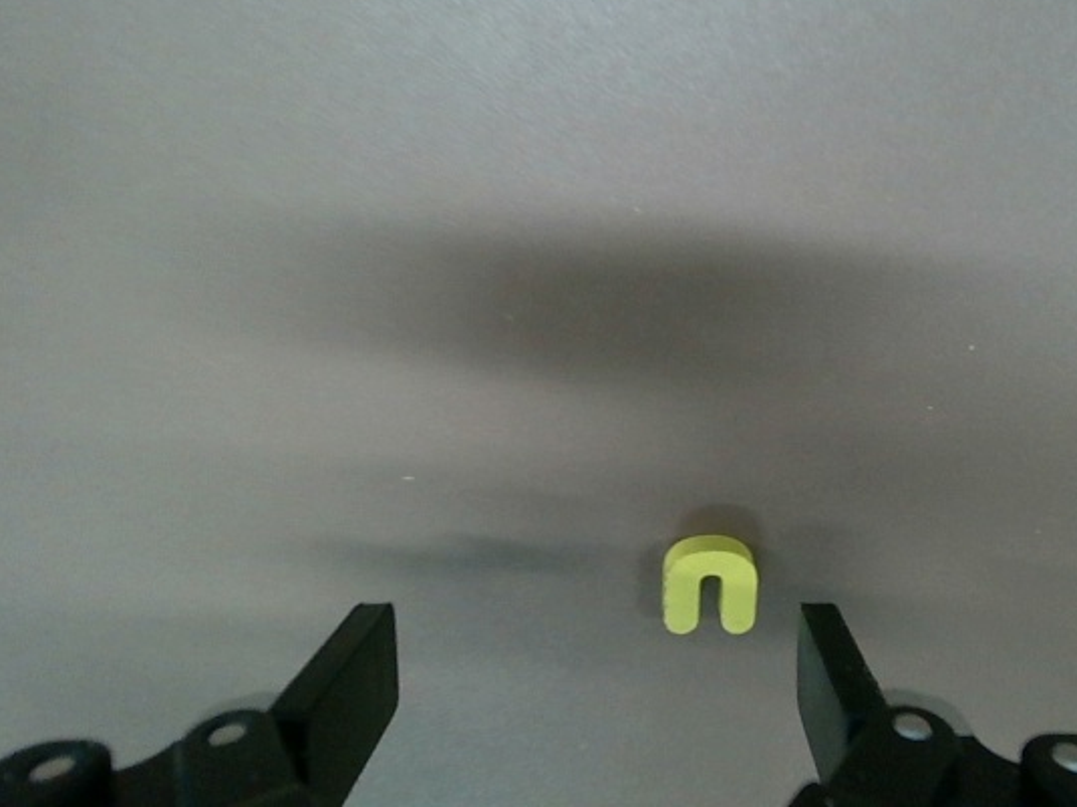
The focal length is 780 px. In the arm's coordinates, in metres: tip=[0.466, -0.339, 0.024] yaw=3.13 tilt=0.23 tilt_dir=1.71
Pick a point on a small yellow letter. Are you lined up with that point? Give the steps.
Small yellow letter: pixel (701, 556)
Where the gripper would land: (600, 538)
Gap right in the picture ≈ 0.025 m
Gap up in the picture ≈ -0.003 m
Picture right, in the arm's axes = (cos(yaw), sin(yaw)) = (cos(3.13), sin(3.13)) = (-1.000, 0.012)
Picture up, in the arm's axes = (-sin(yaw), cos(yaw)) = (-0.012, -1.000)
Move = gap right · picture right + gap up · picture up = 0.025 · (-1.000, 0.012) + (-0.003) · (-0.012, -1.000) = (-0.025, 0.003) m
Goal = tip + move = (0.466, -0.339) + (-0.025, 0.003) = (0.441, -0.336) m
Length of the move = √((-0.025)² + 0.003²) = 0.025 m
Lined up (within 0.02 m)? 0.025 ≥ 0.02, so no
